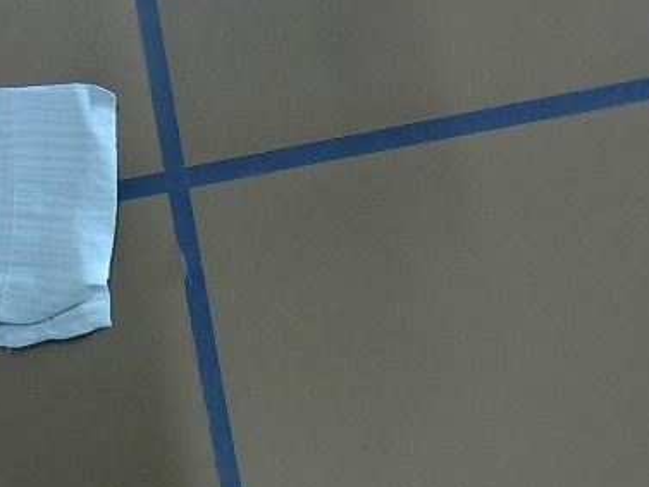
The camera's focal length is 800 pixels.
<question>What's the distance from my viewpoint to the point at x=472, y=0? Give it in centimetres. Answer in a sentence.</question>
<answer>From the viewpoint of this photo, the point at x=472, y=0 is 38.3 centimetres away.</answer>
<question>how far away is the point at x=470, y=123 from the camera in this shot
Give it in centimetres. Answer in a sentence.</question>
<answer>The point at x=470, y=123 lies at roughly 37.9 centimetres from the camera.</answer>
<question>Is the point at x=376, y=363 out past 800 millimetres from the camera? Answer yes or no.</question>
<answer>no</answer>
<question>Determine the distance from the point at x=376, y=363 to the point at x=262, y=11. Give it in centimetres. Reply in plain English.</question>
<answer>Straight-line distance, the point at x=376, y=363 to the point at x=262, y=11: 17.4 centimetres.</answer>
